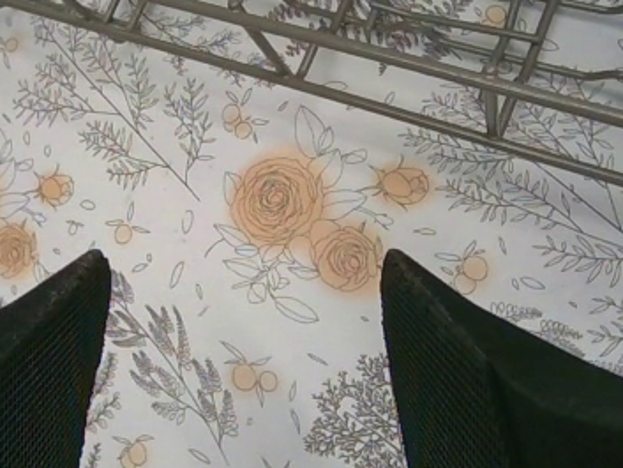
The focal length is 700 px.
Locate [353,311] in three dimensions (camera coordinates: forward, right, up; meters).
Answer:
(0.294, 0.017, -0.032)

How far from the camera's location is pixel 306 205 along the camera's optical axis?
0.31 meters

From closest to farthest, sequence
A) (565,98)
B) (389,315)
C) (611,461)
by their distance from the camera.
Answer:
(611,461) < (389,315) < (565,98)

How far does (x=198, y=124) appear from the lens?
1.066ft

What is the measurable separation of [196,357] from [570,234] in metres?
0.16

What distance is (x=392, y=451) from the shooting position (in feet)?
0.93

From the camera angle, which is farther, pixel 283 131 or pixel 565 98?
pixel 283 131

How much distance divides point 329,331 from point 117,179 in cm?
12.7

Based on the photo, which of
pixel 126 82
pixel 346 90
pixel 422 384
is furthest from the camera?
pixel 126 82

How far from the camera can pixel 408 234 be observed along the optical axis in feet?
0.96

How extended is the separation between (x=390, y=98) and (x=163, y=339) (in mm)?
148

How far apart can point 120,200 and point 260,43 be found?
11.2 centimetres

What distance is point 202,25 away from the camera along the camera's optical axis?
0.33 m

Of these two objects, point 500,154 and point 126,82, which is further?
point 126,82

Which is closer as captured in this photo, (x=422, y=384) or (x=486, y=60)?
(x=422, y=384)

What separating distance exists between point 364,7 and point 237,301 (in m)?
0.14

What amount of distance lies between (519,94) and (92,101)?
22.5cm

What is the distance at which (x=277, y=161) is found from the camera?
0.31 metres

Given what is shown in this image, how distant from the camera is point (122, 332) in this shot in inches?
12.53

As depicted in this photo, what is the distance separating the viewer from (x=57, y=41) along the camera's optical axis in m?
0.35

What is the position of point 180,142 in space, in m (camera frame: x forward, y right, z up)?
(0.326, -0.063, 0.044)

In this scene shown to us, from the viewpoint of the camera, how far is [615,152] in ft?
0.92

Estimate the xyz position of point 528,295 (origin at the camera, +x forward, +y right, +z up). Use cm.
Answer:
(27.9, 8.3, -2.3)
